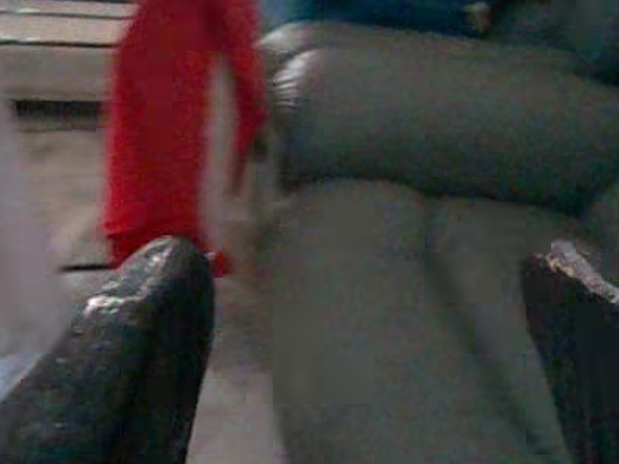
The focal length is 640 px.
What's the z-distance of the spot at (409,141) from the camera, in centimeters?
Approx. 87.8 cm
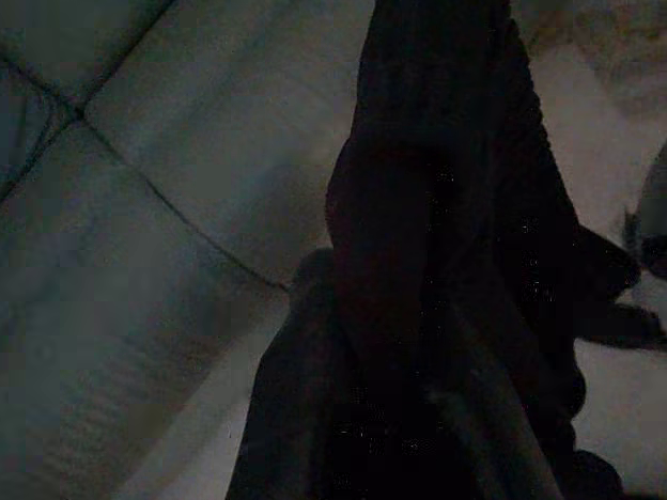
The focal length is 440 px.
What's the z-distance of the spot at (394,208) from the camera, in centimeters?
Approx. 5.9 cm
